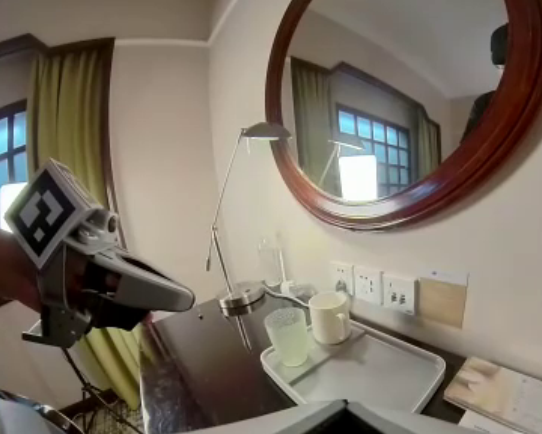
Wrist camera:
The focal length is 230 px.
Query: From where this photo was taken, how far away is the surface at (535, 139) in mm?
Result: I'd say 190 millimeters.
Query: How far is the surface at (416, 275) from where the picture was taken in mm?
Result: It's about 385 millimeters away.
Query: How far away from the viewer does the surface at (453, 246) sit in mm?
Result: I'd estimate 314 millimeters.
